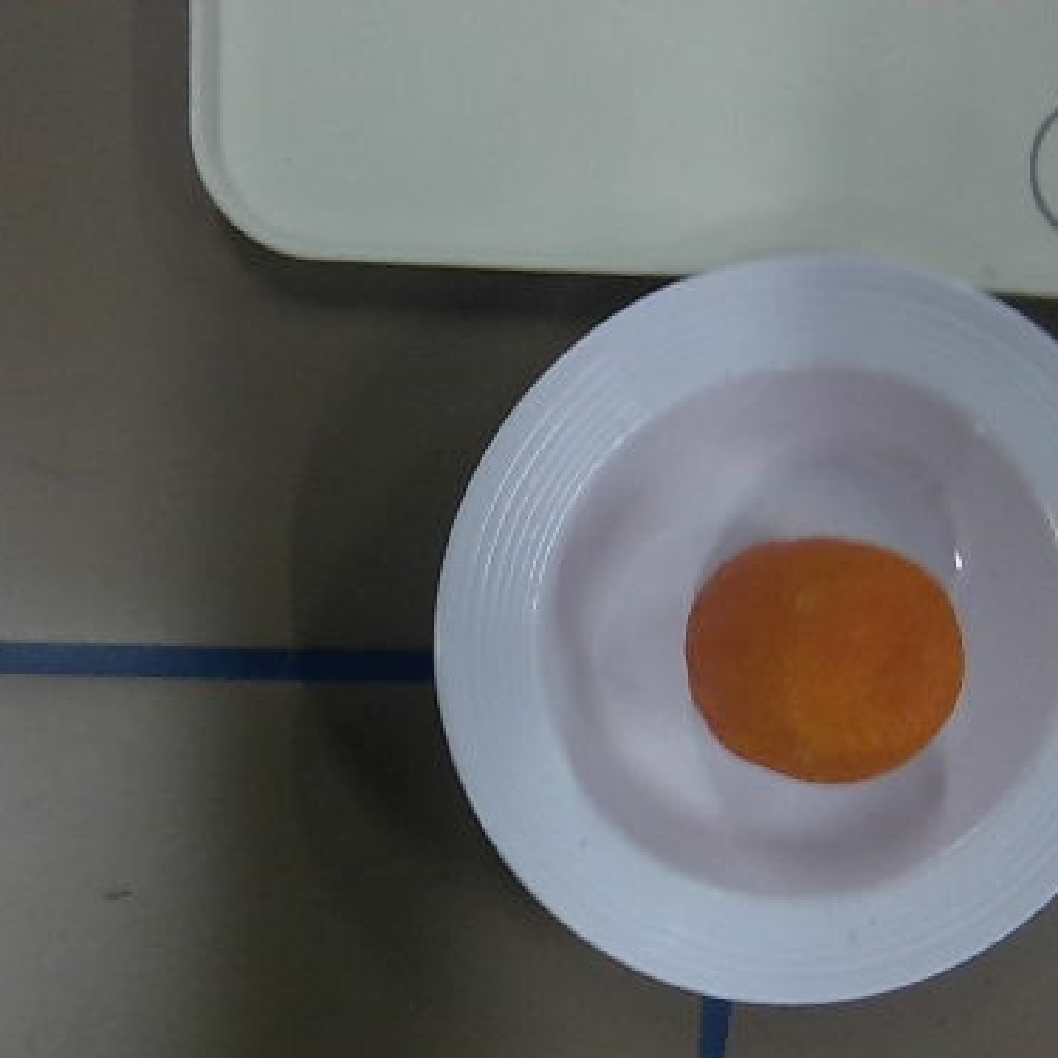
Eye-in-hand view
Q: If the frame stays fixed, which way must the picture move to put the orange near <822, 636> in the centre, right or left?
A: left
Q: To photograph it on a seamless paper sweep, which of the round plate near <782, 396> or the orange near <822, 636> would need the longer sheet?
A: the round plate
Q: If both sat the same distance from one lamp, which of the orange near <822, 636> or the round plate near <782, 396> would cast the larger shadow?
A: the round plate
